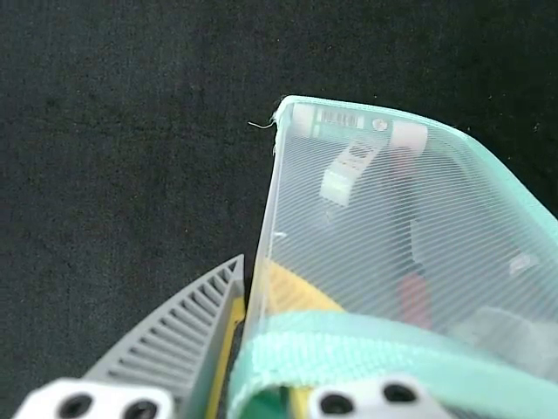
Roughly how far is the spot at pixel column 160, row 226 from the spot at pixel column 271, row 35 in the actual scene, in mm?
173 mm
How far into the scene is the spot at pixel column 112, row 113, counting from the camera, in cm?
30.9 cm
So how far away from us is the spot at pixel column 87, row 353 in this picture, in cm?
29.5 cm
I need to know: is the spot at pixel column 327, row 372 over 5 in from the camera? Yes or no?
no
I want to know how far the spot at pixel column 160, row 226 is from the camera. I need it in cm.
30.2 cm
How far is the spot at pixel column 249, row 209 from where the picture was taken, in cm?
30.5 cm
